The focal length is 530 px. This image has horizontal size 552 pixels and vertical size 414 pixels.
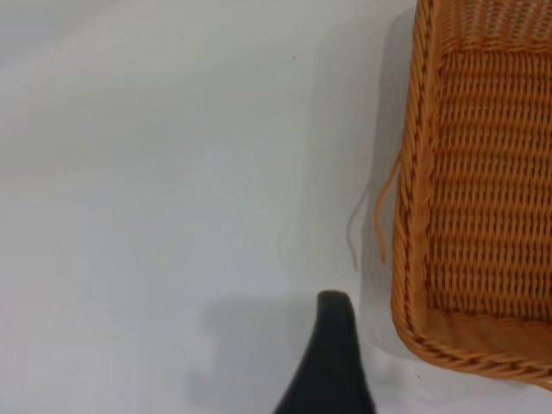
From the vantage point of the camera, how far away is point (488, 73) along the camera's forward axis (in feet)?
1.497

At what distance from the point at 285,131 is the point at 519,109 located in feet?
0.649

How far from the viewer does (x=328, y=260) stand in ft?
1.456

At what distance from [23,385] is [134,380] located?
90 mm

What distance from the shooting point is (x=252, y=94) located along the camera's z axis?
0.478m

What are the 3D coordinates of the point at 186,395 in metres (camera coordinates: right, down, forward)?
(-0.076, 0.145, 0.423)

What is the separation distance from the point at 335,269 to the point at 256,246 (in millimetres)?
70

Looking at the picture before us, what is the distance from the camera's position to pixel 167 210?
457 millimetres

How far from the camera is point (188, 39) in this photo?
0.491 metres

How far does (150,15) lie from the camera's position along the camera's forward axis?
1.633 feet

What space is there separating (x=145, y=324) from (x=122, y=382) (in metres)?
0.048

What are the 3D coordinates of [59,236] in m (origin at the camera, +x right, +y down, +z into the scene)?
(-0.190, 0.020, 0.455)

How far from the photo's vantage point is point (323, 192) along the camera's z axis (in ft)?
1.497

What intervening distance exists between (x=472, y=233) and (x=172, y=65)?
0.302m

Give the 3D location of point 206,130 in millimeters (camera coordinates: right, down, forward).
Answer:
(-67, -74, 472)

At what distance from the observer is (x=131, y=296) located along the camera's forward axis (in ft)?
1.451

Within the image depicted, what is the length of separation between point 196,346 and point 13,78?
0.977 ft

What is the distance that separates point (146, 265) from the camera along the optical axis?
17.62 inches
